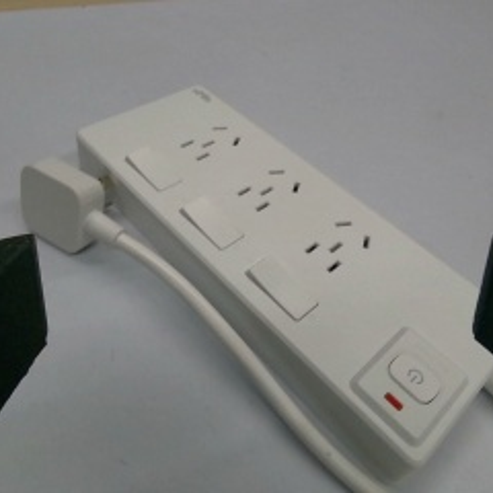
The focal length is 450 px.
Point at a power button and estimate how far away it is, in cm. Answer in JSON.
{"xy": [409, 381], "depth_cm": 15.9}
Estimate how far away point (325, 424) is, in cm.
16.9
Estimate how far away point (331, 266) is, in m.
0.192
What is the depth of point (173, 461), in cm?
15.8
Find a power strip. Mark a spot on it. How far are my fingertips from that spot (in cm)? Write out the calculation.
Where the fingertips would meet: pixel (270, 254), depth ≈ 11.2 cm
Power strip: pixel (278, 268), depth ≈ 18.7 cm
Forward = object depth - fingertip depth = 18.7 - 11.2 = 7.5 cm
Right of the fingertips ≈ 1.0 cm
Down from the fingertips ≈ 0.7 cm
Distance = √(forward² + right² + down²) = √(7.5² + 1.0² + 0.7²) = 7.6 cm
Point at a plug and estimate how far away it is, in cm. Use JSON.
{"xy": [60, 204], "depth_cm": 19.5}
